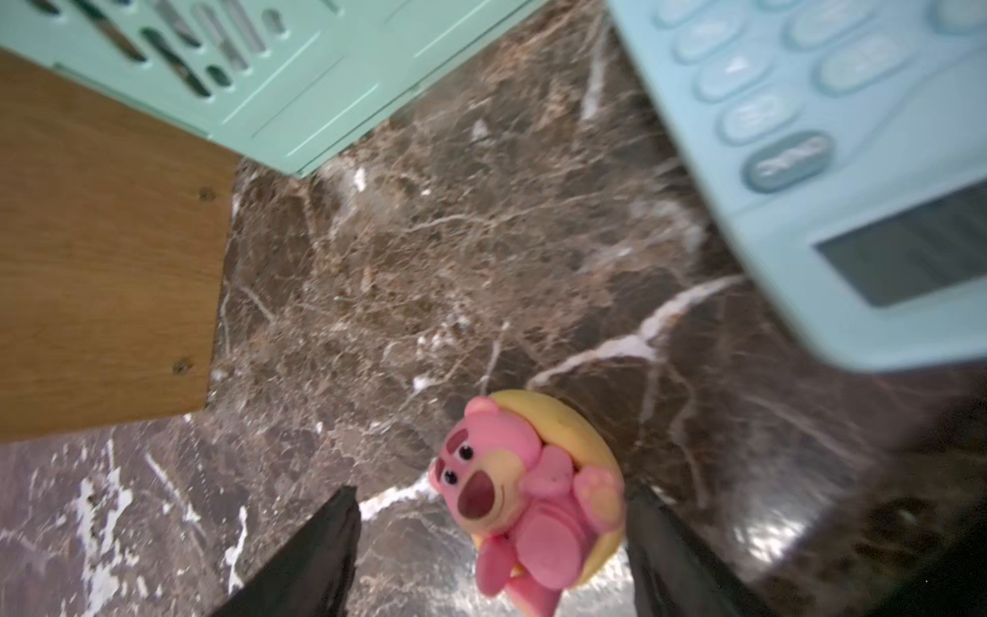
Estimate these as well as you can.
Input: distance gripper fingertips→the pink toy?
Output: 0.009 m.
